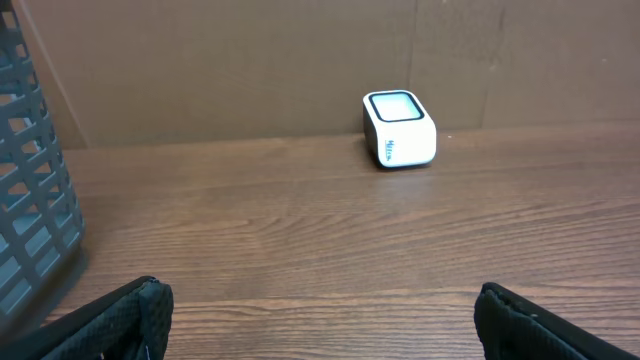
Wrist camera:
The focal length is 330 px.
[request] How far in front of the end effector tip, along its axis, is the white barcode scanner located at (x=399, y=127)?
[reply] 384 mm ahead.
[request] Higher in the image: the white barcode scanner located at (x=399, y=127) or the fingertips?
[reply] In the image, the white barcode scanner located at (x=399, y=127) appears higher than the fingertips.
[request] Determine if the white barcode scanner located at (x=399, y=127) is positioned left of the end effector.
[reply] No.
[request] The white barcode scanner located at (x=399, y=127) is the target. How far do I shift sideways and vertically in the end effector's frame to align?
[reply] The gripper should go 113 mm right and 65 mm down.
